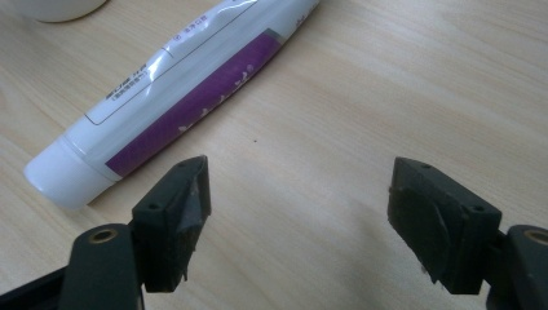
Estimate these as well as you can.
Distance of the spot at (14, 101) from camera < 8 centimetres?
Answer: no
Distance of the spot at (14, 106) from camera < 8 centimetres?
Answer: no
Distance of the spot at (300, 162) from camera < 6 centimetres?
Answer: no
